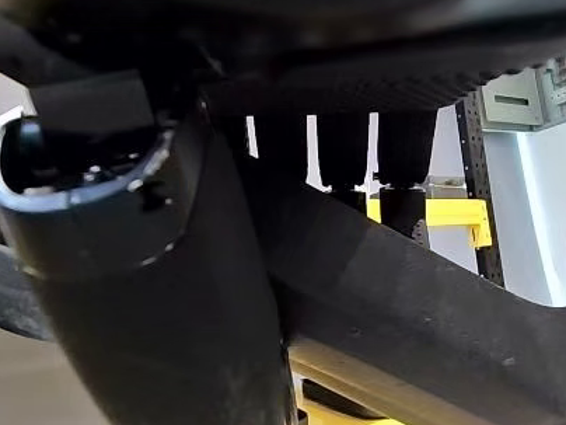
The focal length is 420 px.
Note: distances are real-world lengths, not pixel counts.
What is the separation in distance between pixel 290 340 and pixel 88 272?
41mm

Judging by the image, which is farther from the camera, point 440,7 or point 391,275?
point 391,275

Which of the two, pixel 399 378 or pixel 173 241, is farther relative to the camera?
pixel 399 378

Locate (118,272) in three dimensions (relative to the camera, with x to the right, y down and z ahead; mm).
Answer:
(-24, 9, 62)

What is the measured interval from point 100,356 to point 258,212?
0.04m

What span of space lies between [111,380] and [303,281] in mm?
37

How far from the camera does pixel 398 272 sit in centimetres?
8.7

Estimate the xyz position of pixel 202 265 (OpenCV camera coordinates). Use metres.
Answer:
(-0.012, 0.008, 0.065)

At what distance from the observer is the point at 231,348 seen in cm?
7.1

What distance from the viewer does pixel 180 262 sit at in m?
0.06

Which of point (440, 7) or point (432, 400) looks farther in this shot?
point (432, 400)

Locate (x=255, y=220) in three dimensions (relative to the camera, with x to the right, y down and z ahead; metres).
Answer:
(-0.005, 0.002, 0.084)

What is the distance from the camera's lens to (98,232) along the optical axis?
5.9 cm

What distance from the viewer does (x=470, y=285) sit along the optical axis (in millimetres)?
92

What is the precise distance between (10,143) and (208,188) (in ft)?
0.10

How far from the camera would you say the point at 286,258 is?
0.269ft

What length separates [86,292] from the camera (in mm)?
64

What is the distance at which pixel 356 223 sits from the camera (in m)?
0.09

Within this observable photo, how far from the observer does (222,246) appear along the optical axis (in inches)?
2.60

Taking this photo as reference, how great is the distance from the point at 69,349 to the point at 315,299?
0.140 ft
